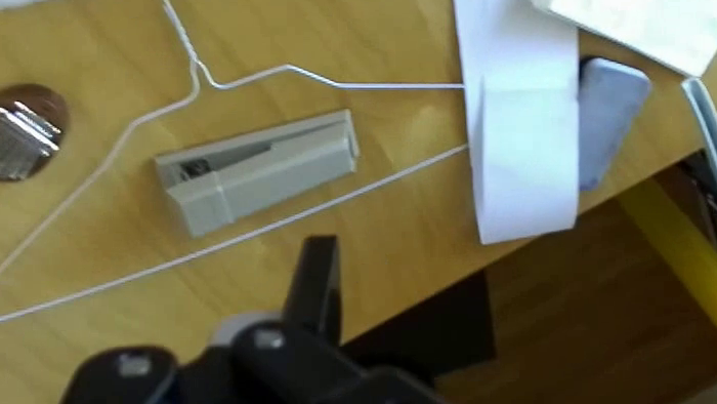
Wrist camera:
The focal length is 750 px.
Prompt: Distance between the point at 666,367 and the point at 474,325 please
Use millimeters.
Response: My estimate is 652 millimeters.

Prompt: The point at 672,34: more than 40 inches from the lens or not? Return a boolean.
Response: False

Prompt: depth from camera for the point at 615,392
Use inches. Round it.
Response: 82 inches or so.

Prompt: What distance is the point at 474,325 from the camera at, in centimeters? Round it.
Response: The depth is 181 centimeters.

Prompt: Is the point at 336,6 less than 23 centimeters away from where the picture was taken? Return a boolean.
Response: False

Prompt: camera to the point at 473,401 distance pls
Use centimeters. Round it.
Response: I'd estimate 198 centimeters.

